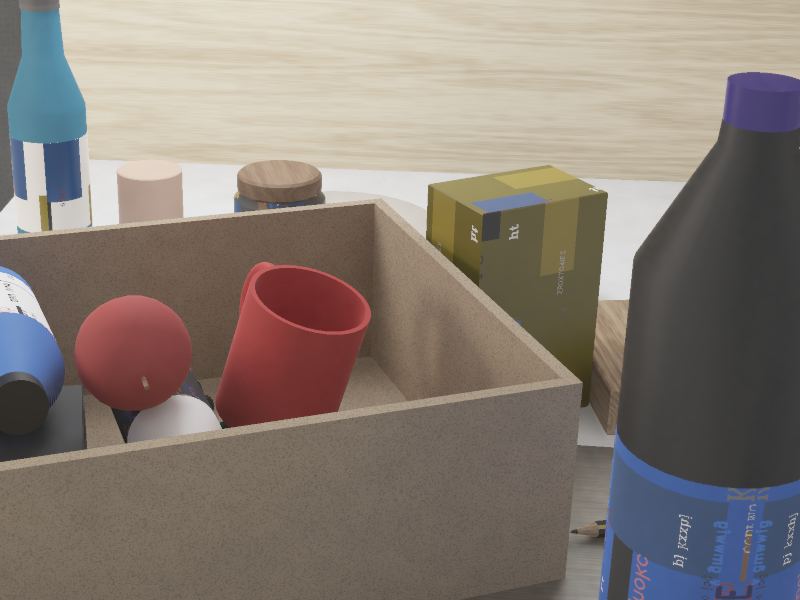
I need the actual distance from the mug seen at [287, 352] to the cylinder seen at [149, 191], not the on-screen one. Measure in centimetres.
=> 43.4 cm
The bottle seen at [47, 129] vs the surface at [269, 528]: how much deeper into the scene is the first? Measure in centimetres.
=> 40.0 cm
Report the depth value at the surface at [397, 321]. Measure in centimetres.
=> 96.9 cm
Judge whether the surface at [413, 148] lies more than 70 cm away from the camera.
=> yes
